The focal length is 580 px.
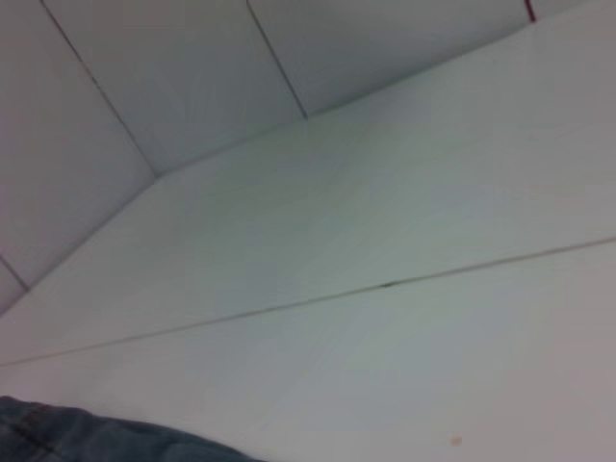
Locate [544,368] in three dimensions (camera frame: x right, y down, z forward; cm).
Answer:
(11.9, 7.1, 30.5)

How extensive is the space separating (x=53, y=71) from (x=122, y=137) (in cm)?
16.5

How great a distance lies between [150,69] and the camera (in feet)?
3.471

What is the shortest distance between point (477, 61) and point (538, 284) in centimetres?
54.4

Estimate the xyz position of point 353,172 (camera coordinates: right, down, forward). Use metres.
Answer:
(0.046, -0.070, 0.681)

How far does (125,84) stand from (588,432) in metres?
1.019

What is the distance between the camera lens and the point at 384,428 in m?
0.319

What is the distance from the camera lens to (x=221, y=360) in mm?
464

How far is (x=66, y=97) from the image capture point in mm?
1057

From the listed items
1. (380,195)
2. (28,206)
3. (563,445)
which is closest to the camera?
(563,445)

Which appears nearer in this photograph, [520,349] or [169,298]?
[520,349]

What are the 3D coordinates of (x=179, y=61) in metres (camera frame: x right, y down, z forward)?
(-0.237, -0.301, 1.030)

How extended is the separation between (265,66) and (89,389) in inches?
24.68

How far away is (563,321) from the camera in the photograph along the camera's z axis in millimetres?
327

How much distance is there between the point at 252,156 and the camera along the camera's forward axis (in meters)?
0.974

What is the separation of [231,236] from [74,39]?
2.022 feet

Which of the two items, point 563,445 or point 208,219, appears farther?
point 208,219

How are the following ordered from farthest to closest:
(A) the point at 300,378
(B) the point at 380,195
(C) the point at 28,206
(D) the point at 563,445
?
(C) the point at 28,206 > (B) the point at 380,195 > (A) the point at 300,378 > (D) the point at 563,445

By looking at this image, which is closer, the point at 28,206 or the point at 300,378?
the point at 300,378

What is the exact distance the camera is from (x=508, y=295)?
0.366 m

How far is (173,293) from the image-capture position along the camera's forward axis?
63.3 cm

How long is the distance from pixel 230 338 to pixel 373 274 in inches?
5.19

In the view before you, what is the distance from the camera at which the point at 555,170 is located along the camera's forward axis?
46.9 cm
